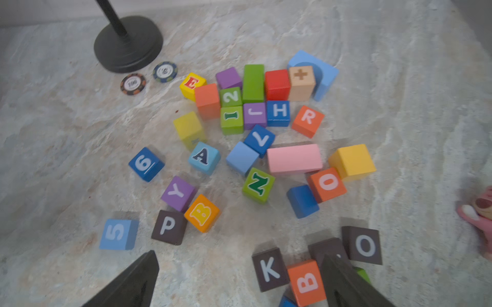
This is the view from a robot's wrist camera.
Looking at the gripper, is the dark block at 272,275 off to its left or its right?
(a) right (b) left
a
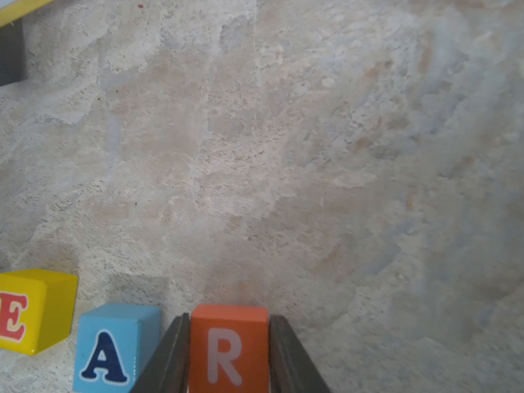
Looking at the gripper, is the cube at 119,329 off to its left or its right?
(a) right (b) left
b
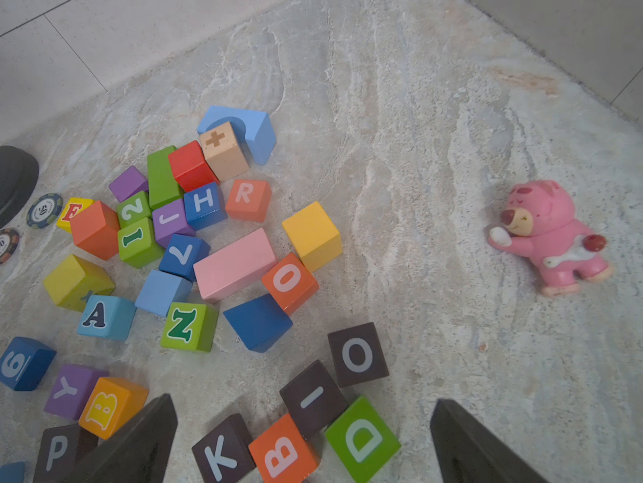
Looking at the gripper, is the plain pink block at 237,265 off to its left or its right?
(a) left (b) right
a
